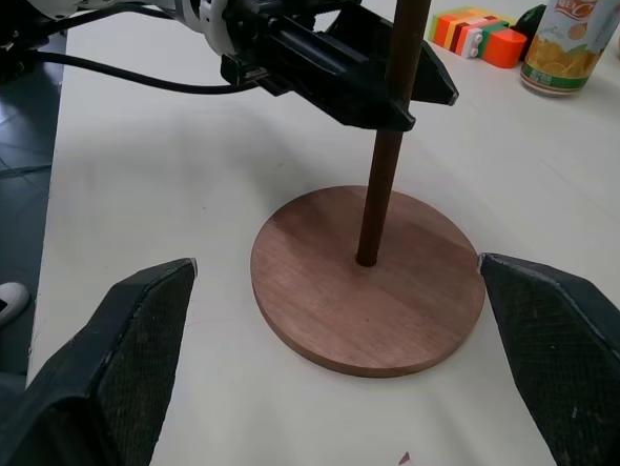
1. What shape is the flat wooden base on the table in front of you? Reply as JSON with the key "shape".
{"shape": "round"}
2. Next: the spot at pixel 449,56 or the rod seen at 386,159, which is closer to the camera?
rod seen at 386,159
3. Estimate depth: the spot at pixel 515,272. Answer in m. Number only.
0.088
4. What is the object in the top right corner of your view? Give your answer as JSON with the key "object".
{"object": "drink can"}
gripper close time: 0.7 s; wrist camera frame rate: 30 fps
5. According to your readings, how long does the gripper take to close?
0.7 s
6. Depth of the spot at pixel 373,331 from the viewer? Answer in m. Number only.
0.219
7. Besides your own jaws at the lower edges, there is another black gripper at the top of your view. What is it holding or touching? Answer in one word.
Rod
